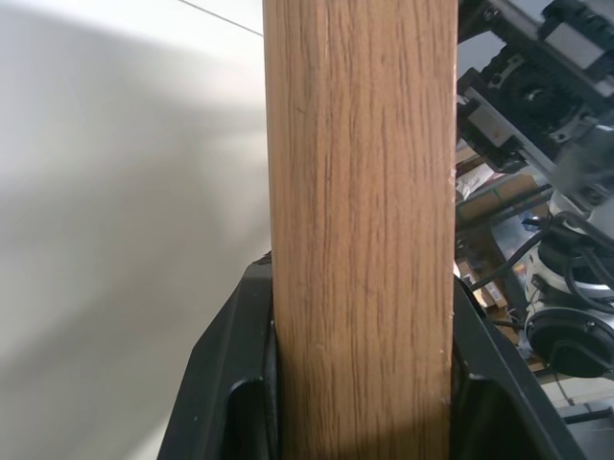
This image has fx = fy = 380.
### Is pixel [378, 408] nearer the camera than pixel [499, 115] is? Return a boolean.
true

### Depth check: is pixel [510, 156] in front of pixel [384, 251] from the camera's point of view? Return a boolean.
false

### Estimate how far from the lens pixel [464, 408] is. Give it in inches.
about 2.3 inches

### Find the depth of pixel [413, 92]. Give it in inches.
about 2.2 inches

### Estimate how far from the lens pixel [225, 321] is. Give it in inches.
about 2.6 inches

